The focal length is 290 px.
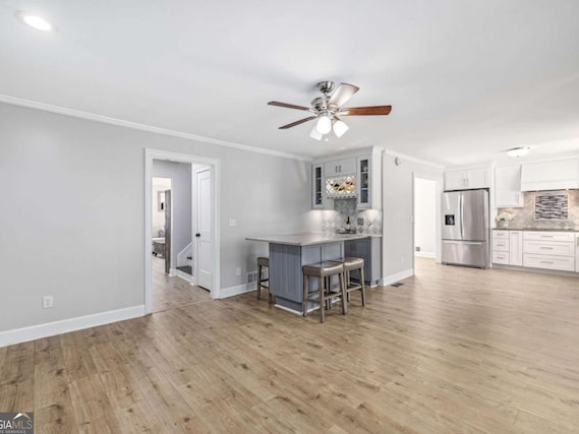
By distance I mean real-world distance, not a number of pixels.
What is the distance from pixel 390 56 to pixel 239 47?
3.60ft

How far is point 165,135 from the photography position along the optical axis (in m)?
4.04

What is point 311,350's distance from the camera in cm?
281

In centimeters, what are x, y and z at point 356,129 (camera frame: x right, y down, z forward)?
(93, -121, 403)

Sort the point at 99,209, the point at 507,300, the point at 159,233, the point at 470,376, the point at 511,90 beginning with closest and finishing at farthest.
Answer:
the point at 470,376
the point at 511,90
the point at 99,209
the point at 507,300
the point at 159,233

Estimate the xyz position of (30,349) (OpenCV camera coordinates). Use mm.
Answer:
(-2526, 1288, 2900)

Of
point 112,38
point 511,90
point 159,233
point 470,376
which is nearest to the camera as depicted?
point 112,38

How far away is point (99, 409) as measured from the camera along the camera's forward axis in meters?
2.00

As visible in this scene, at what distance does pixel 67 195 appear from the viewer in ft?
10.8

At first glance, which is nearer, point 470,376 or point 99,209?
point 470,376

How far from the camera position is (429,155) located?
576cm

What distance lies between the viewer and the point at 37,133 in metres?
3.13

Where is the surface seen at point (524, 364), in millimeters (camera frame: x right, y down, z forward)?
(2015, 1263, 2479)

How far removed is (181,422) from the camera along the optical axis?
6.09 feet

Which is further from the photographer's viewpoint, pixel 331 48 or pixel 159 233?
pixel 159 233

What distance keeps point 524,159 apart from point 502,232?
1.64m

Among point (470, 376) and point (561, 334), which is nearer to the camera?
point (470, 376)

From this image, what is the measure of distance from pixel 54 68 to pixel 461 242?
764cm

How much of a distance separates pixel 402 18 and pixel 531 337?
330cm

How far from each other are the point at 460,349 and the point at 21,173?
4705mm

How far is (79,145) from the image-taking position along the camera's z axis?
133 inches

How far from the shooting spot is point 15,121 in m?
3.02

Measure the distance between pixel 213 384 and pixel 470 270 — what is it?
6.20m
